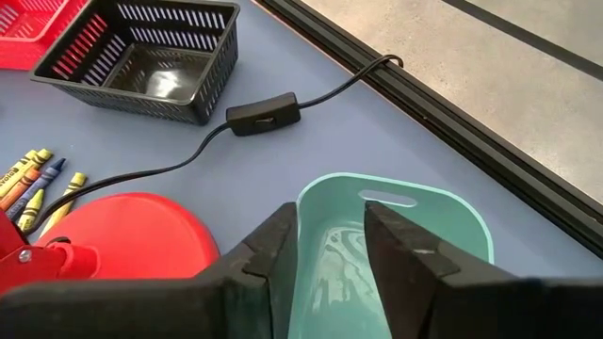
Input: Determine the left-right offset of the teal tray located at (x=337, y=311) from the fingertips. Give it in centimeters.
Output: Right 1.2 centimeters
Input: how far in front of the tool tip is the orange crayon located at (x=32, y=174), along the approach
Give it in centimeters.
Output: Around 15.2 centimeters
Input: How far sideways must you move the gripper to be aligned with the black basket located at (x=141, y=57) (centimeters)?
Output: Left 18.4 centimeters
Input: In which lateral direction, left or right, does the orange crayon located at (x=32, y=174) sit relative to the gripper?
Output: Left
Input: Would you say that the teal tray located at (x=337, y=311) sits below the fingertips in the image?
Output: Yes
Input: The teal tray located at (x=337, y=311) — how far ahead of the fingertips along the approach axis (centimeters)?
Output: Around 5.8 centimeters
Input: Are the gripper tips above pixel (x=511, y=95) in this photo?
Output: No
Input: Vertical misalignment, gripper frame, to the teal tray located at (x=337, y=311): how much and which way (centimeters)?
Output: Down 10.1 centimeters
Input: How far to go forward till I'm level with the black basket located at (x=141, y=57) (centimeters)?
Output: Around 25.3 centimeters
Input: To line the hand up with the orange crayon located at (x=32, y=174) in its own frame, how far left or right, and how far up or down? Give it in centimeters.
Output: Left 24.8 centimeters, down 4.2 centimeters
